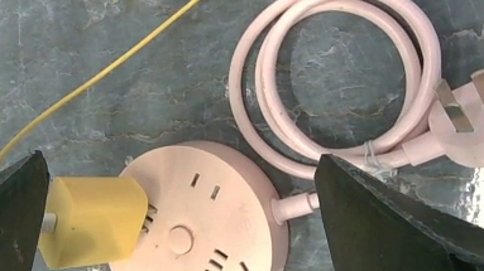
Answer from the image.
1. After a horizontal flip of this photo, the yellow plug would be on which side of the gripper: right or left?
right
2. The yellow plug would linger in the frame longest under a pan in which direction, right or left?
left
